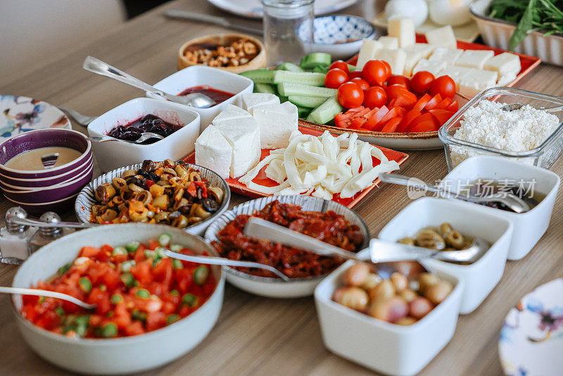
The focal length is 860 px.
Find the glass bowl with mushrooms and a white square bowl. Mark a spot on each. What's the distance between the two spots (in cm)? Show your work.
Glass bowl with mushrooms: at (155, 196), depth ≈ 90.8 cm
White square bowl: at (466, 227), depth ≈ 83.0 cm
Offset in the image plane ≈ 31.4 cm
Depth offset = 90.8 - 83.0 = 7.8 cm
Total distance = sqrt(offset in the image plane^2 + depth offset^2) = sqrt(31.4^2 + 7.8^2) = 32.4 cm
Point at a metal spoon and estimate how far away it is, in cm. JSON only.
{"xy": [468, 196], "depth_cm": 86.5}
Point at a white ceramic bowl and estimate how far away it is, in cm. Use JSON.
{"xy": [276, 283], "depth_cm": 78.0}
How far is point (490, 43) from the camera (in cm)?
133.2
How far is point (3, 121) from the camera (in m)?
1.12
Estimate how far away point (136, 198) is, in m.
0.90
